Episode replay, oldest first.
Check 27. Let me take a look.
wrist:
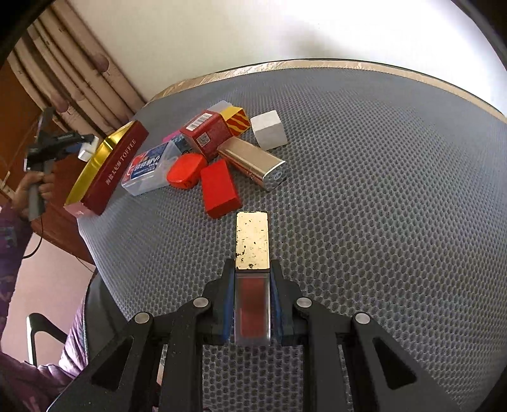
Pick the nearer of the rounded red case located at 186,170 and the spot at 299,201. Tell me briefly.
The spot at 299,201, it seems.

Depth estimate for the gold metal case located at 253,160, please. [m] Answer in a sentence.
The depth is 0.192 meters.

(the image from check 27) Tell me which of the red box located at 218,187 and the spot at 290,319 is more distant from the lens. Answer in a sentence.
It would be the red box located at 218,187.

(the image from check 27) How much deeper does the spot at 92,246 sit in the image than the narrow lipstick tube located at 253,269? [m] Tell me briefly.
About 0.174 meters.

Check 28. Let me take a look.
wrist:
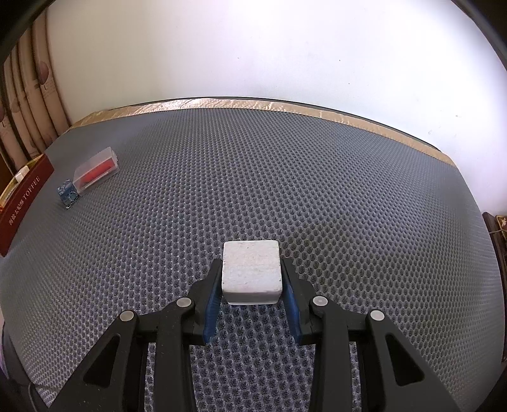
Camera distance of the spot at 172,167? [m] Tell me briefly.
Roughly 0.216 meters from the viewpoint.

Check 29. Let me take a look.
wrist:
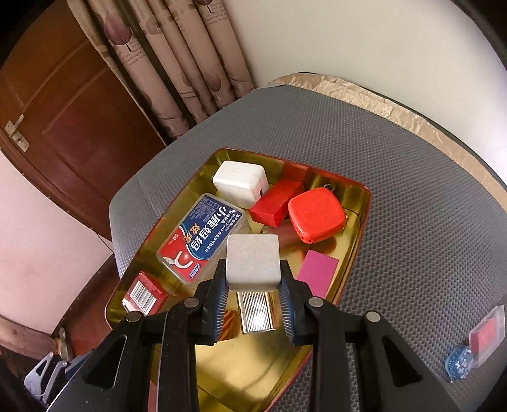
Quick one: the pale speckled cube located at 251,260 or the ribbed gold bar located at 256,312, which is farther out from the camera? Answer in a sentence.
My answer is the ribbed gold bar.

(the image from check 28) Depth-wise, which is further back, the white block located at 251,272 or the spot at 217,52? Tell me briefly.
The spot at 217,52.

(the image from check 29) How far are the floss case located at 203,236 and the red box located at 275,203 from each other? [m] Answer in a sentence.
I get 0.077 meters.

